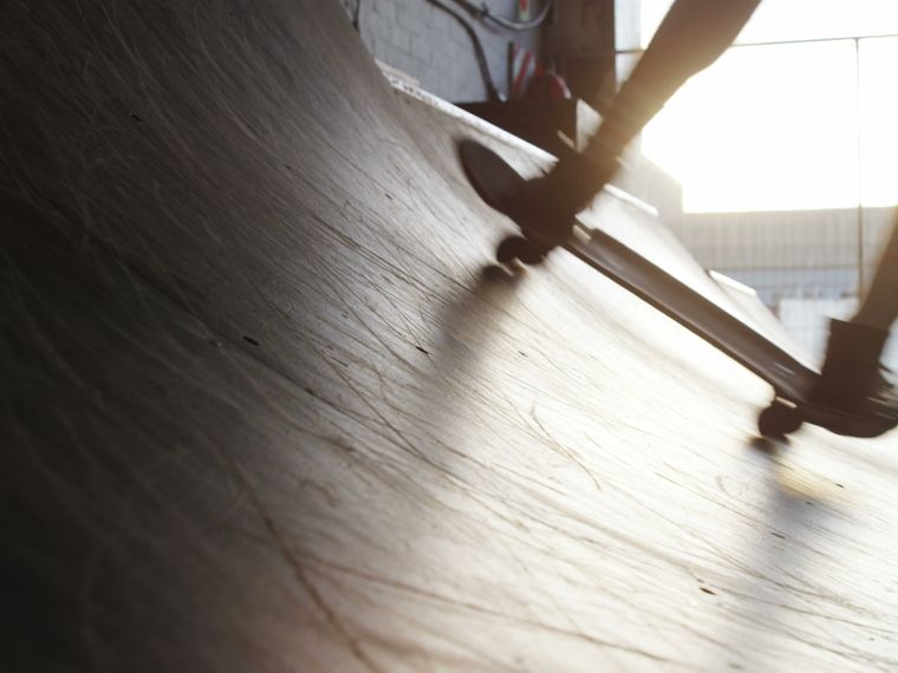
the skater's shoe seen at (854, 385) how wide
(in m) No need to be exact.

Just about 0.12 metres.

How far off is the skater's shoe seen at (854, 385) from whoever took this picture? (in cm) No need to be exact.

It's about 226 centimetres away.

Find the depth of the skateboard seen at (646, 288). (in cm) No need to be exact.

It's roughly 237 centimetres from the lens.

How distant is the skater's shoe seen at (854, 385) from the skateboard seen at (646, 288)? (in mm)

Approximately 365 millimetres.

